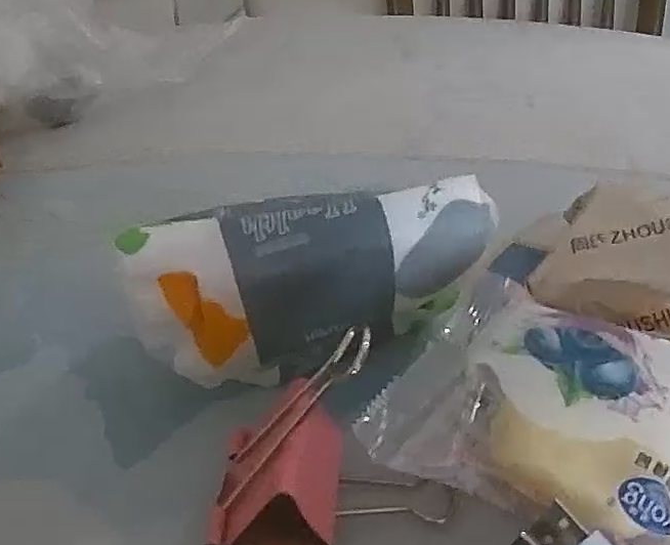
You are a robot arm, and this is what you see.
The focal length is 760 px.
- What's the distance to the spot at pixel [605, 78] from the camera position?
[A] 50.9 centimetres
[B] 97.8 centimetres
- [A]
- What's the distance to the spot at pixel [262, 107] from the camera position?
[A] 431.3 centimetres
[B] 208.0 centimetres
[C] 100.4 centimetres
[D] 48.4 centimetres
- [D]
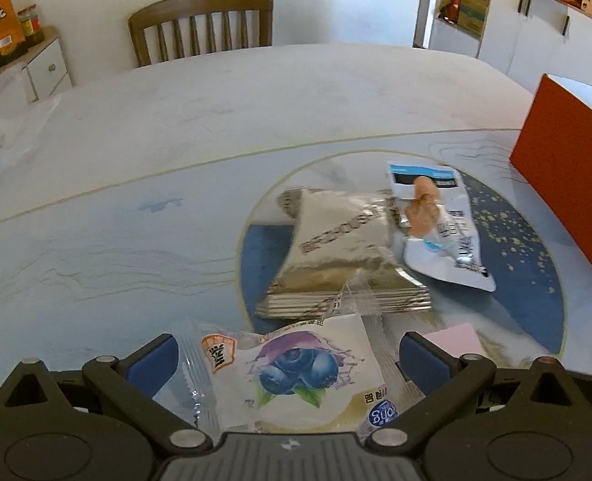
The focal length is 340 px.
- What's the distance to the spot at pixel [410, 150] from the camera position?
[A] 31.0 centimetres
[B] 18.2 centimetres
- [A]
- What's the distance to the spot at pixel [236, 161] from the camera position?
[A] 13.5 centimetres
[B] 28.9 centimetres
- [B]
